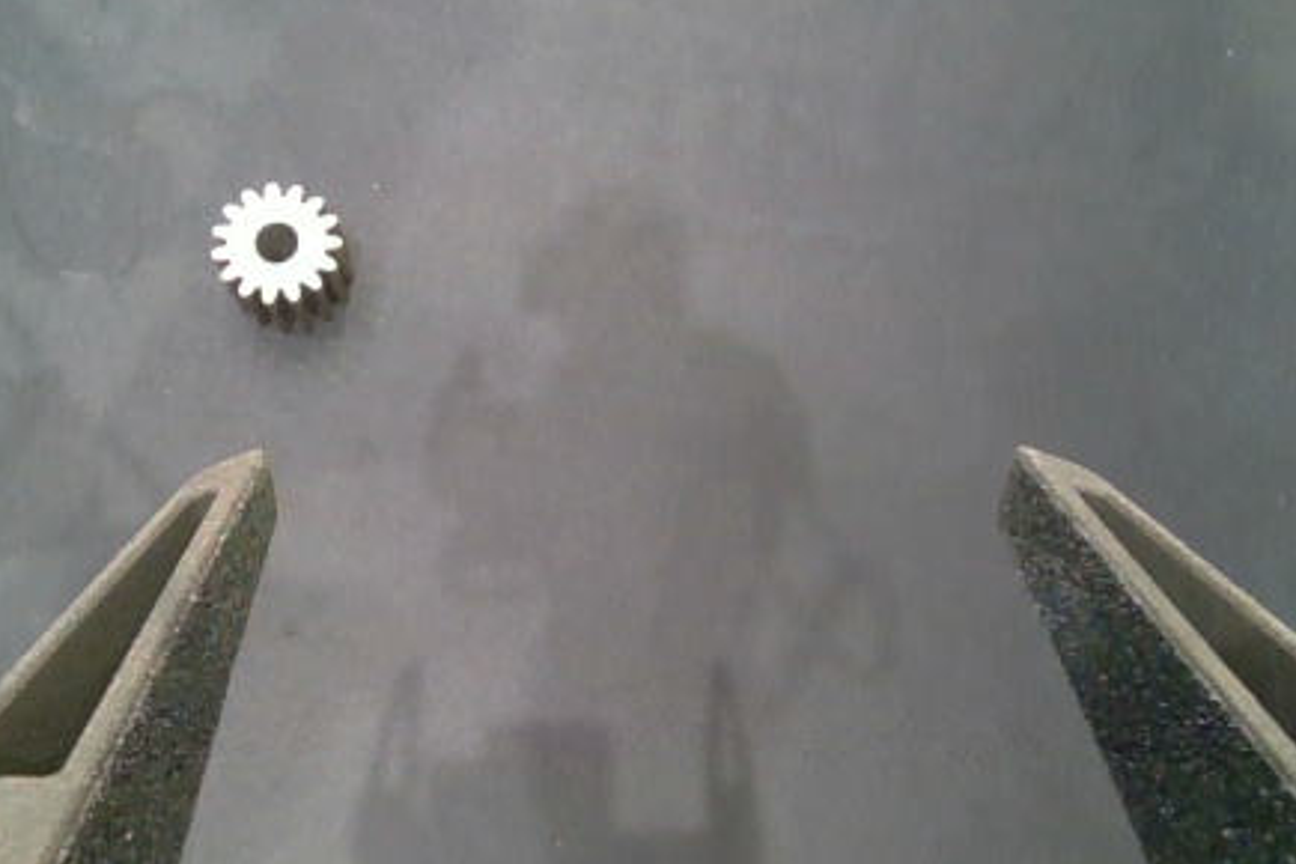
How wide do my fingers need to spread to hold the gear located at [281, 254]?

4.2cm

